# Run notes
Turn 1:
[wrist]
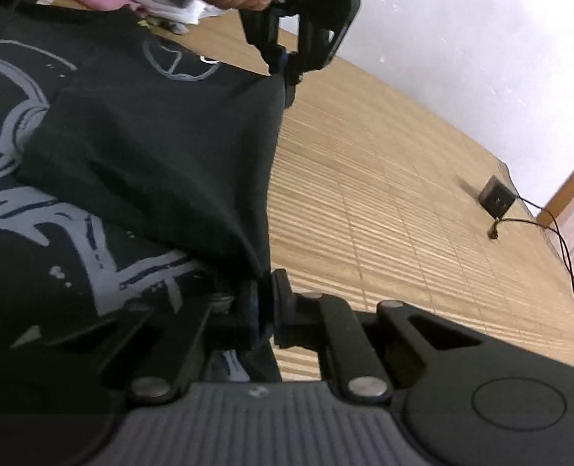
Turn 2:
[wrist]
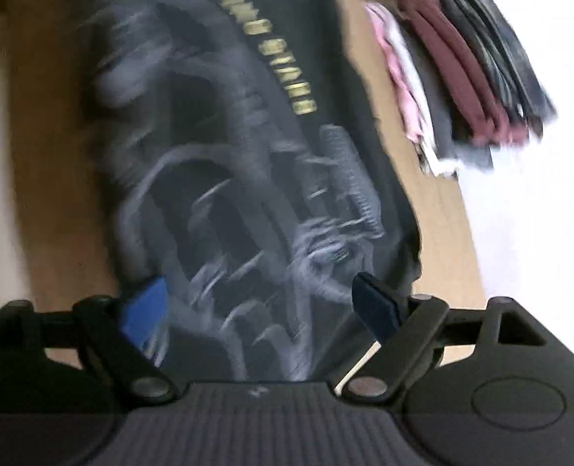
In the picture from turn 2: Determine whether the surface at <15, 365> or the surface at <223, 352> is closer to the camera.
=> The surface at <15, 365>
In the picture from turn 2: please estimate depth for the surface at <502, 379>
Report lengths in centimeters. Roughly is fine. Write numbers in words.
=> Six centimetres
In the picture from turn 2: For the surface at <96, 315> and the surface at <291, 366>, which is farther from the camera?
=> The surface at <291, 366>
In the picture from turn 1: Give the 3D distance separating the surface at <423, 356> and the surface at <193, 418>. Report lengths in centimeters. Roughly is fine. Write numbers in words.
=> Five centimetres
